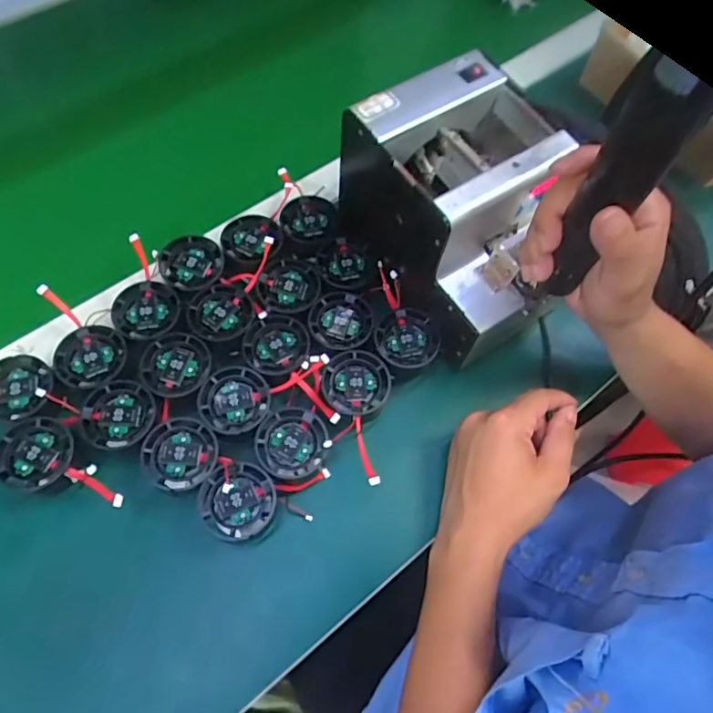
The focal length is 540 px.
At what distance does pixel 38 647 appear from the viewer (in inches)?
14.57

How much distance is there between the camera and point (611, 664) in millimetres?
246

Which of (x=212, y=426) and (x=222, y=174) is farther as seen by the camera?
(x=222, y=174)

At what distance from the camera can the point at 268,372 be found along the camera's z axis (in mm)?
416

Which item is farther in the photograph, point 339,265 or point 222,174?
point 222,174

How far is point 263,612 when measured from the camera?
402 millimetres

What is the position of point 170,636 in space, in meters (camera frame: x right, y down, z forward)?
(-0.134, 0.202, 0.387)

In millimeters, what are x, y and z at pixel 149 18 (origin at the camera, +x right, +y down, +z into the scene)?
(-305, -496, 789)

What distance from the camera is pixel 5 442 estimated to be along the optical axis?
380 mm

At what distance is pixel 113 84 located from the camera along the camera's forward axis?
1023 mm

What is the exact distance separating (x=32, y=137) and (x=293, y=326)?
46.03 inches

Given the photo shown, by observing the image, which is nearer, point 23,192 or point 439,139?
point 439,139

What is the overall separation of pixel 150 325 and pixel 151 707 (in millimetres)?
275

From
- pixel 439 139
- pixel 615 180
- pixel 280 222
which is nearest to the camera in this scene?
pixel 615 180

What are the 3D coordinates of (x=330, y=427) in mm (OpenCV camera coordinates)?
(-20, 54, 409)

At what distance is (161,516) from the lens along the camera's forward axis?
0.40 metres

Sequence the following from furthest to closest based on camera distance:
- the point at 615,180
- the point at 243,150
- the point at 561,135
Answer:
the point at 243,150 → the point at 561,135 → the point at 615,180

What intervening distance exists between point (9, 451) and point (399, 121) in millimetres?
361

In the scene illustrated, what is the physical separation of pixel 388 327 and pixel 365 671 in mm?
273

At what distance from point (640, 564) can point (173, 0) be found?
2.708ft

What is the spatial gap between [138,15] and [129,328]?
62.5 cm

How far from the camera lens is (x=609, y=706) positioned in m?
0.23

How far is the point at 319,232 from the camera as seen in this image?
48.1 cm
